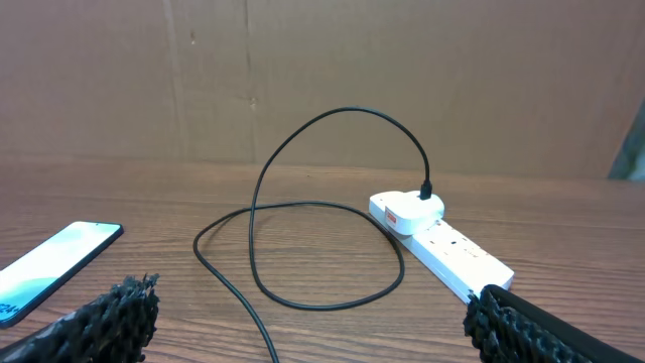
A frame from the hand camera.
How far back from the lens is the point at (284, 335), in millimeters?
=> The point at (284, 335) sits about 295 millimeters away.
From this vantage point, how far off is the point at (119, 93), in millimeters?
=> Depth: 616 millimeters.
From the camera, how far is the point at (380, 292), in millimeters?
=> 339 millimeters, roughly.
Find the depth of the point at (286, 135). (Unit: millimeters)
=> It's roughly 621 millimeters from the lens.
